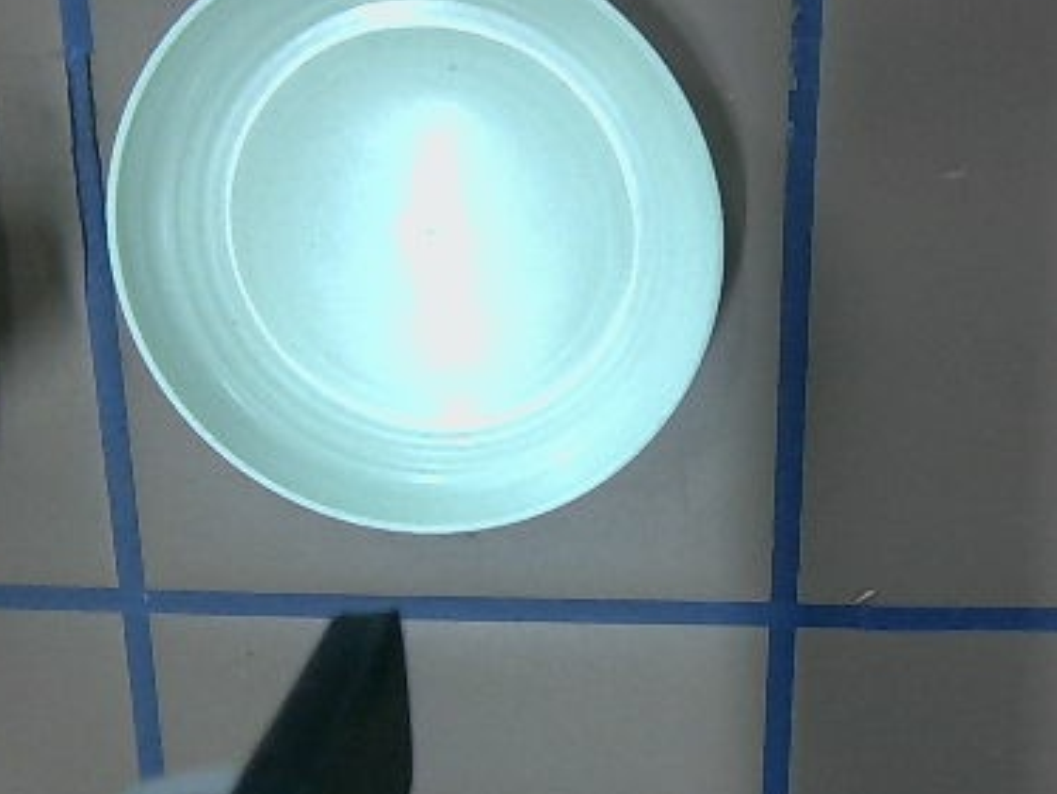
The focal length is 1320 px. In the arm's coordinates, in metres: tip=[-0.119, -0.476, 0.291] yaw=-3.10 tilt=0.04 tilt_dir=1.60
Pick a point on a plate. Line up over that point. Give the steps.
Plate: pixel (416, 204)
Where the gripper would land: (760, 213)
Error right in the picture ≈ -0.114 m
Error up in the picture ≈ 0.005 m
Picture right, in the arm's axes = (cos(yaw), sin(yaw)) = (cos(-3.10), sin(-3.10)) = (-0.999, -0.042)
Picture up, in the arm's axes = (-sin(yaw), cos(yaw)) = (0.042, -0.999)
Move = error right × picture right + error up × picture up = -0.114 × (-0.999, -0.042) + 0.005 × (0.042, -0.999) = (0.114, 0.000) m
New position = tip + move = (-0.119, -0.476) + (0.114, 0.000) = (-0.005, -0.476) m
Distance to move = √(0.114² + 0.000²) = 0.114 m
Lined up before the move (within 0.02 m)? 0.114 ≥ 0.02, so no
